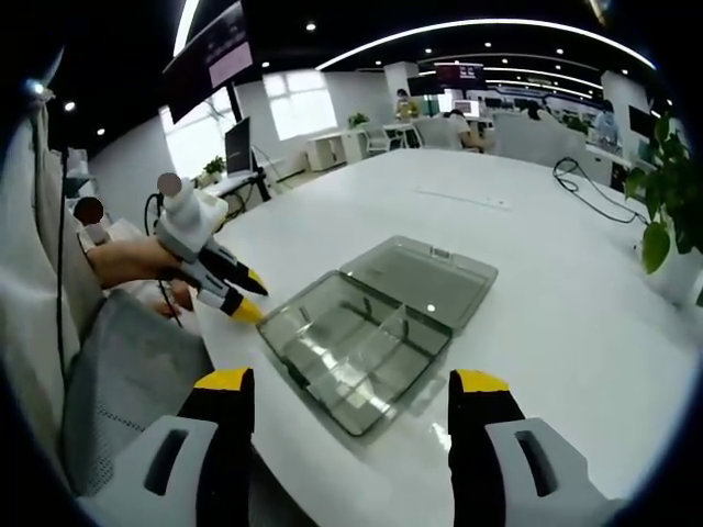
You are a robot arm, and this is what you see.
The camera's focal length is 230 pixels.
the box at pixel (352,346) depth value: 24 cm
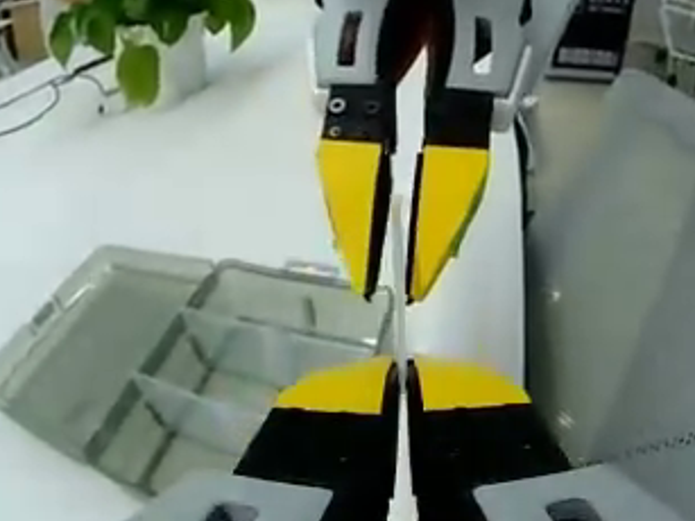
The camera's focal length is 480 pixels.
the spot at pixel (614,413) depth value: 21 cm
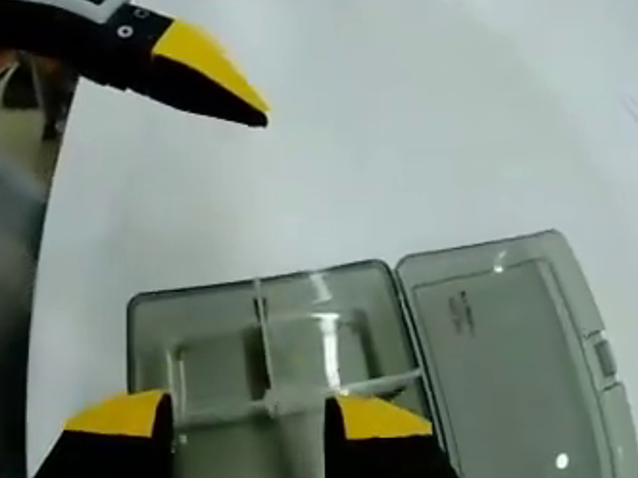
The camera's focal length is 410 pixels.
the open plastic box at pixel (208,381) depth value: 19 cm
